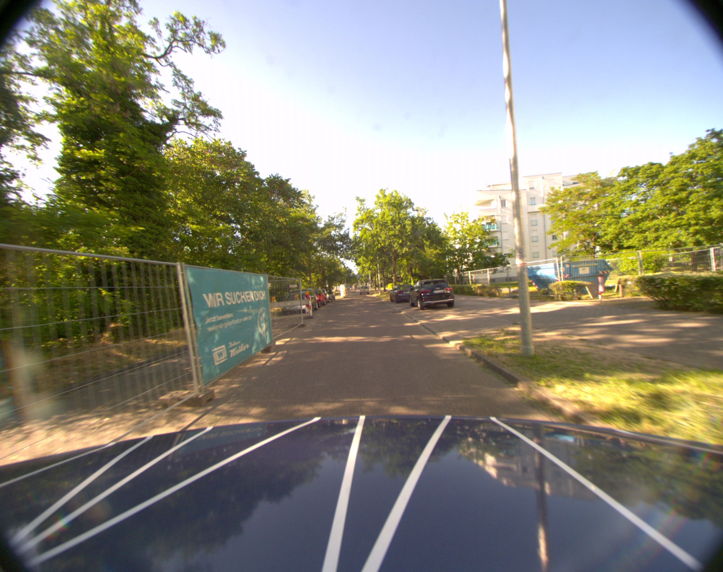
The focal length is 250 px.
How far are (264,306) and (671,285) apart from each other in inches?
433

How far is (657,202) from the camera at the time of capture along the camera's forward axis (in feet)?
62.7

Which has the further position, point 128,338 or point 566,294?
point 566,294

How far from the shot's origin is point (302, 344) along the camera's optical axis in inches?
303

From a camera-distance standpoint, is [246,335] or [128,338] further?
[128,338]

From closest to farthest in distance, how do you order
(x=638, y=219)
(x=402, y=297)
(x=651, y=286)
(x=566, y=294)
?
1. (x=651, y=286)
2. (x=566, y=294)
3. (x=402, y=297)
4. (x=638, y=219)

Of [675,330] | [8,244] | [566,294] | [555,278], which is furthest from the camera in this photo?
[555,278]

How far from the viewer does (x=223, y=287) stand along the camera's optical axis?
476 cm

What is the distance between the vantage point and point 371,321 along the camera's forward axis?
11700mm

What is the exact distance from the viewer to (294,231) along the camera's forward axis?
21075mm

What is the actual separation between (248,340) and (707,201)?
12472 millimetres

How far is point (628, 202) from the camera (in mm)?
21785

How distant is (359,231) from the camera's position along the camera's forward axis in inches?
1105

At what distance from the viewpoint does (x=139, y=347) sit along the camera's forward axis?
25.5ft

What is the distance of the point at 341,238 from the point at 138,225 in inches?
972

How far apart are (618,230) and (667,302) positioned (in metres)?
21.2

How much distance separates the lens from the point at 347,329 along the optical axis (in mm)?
9817

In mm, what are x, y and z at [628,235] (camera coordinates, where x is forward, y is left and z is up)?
(22769, -23849, 4739)

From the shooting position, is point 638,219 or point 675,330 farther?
point 638,219

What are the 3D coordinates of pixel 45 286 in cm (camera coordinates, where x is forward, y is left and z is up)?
(527, 661, 5)

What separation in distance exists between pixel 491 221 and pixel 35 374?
50606mm

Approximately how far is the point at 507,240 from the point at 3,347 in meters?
50.8

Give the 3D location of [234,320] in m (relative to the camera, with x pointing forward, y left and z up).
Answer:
(4.92, 2.50, -0.60)
